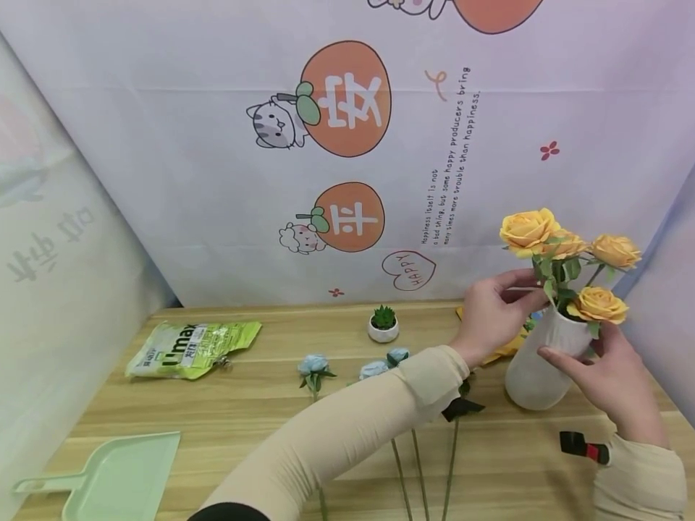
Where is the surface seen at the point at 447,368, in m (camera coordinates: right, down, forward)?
(0.112, 0.134, 0.376)

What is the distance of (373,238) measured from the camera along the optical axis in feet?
2.112

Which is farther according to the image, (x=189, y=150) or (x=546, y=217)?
(x=189, y=150)

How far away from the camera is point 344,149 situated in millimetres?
520

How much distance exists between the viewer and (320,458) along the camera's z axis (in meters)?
0.339

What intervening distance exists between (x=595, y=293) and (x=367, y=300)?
0.473m

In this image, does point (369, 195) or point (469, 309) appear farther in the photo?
point (369, 195)

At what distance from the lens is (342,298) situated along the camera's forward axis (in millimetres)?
781

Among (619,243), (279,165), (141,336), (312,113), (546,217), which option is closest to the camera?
(546,217)

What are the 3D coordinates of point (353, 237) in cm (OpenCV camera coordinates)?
(1.2, -4.7, 64.0)

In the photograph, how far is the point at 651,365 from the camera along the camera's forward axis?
1.934ft

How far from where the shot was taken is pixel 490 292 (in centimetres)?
40.2

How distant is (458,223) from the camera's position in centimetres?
60.7

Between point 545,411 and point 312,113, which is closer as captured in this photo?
point 312,113

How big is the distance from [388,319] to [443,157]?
34.8cm

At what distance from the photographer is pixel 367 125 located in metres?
0.493

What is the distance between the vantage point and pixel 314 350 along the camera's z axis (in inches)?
27.33

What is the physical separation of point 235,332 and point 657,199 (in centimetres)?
82.6

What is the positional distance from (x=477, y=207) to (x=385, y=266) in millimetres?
221

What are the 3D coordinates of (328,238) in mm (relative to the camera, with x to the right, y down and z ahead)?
(-34, -45, 645)

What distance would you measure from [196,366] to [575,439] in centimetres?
61.2

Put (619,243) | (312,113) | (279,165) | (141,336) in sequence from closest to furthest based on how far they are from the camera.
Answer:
1. (619,243)
2. (312,113)
3. (279,165)
4. (141,336)

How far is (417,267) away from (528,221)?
1.182 ft
